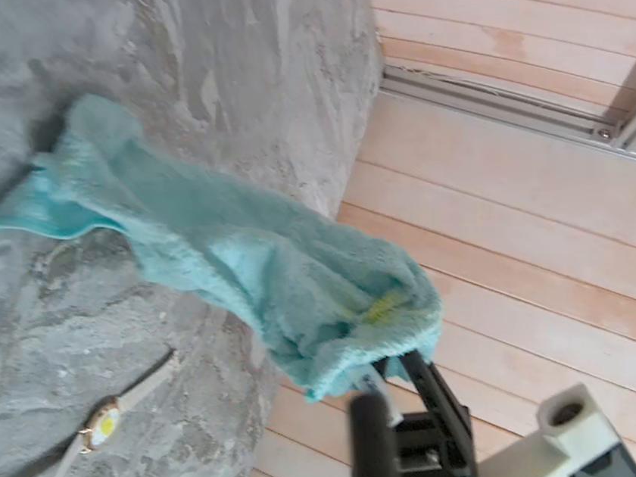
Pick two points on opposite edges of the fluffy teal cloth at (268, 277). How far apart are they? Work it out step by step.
True size ≈ 20.1 cm
Edges: (35, 158), (409, 350)
Size in pixels = sqrt((409 - 35)^2 + (350 - 158)^2) = 420 px
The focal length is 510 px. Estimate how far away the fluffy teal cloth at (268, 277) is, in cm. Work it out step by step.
Distance = focal length * true size / size in pixels = 510 * 20.1 / 420 = 24.4 cm
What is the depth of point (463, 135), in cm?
80.2
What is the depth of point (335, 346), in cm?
25.4
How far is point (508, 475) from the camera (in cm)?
27.5
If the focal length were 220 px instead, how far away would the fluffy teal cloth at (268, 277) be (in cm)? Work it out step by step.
Distance = focal length * true size / size in pixels = 220 * 20.1 / 420 = 10.5 cm
